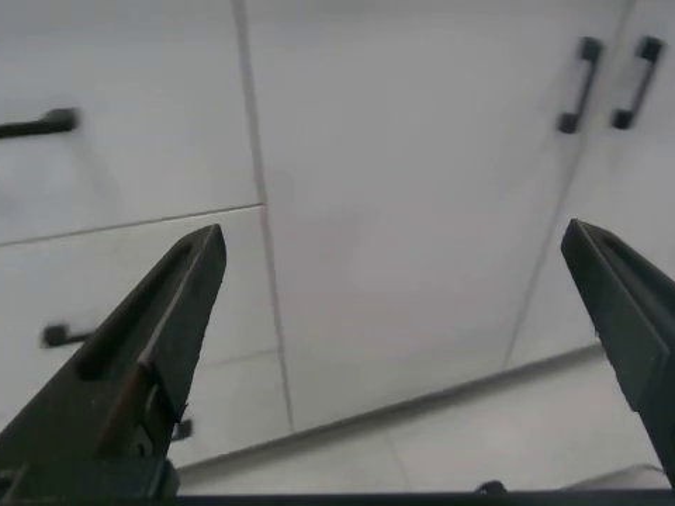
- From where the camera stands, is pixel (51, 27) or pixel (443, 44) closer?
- Pixel (51, 27) is closer.
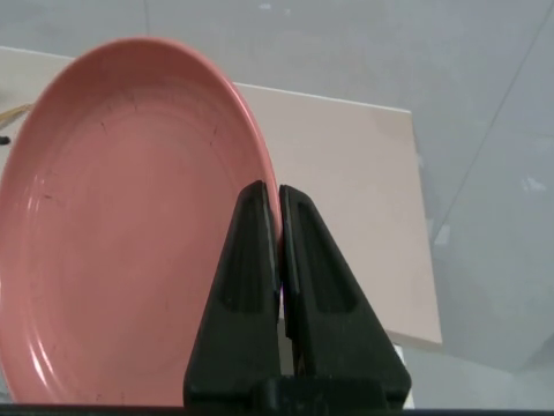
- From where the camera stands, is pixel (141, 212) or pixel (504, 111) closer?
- Pixel (141, 212) is closer.
